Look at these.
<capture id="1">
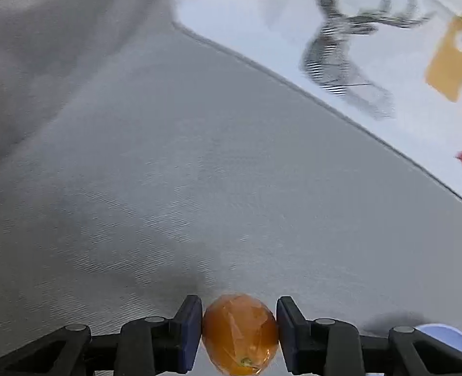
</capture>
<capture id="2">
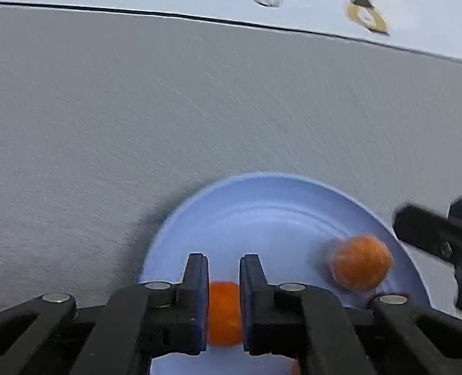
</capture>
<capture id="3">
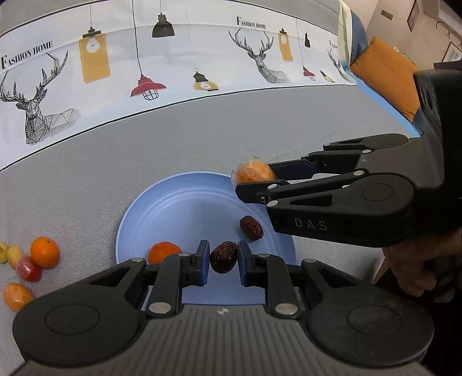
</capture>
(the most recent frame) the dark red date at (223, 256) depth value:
14 centimeters
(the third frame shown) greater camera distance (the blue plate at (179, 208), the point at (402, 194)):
the blue plate at (179, 208)
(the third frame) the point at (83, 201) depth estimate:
24 centimeters
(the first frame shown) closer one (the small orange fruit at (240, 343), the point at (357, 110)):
the small orange fruit at (240, 343)
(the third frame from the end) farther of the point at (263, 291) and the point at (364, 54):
the point at (364, 54)
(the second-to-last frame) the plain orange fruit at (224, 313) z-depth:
25 centimeters
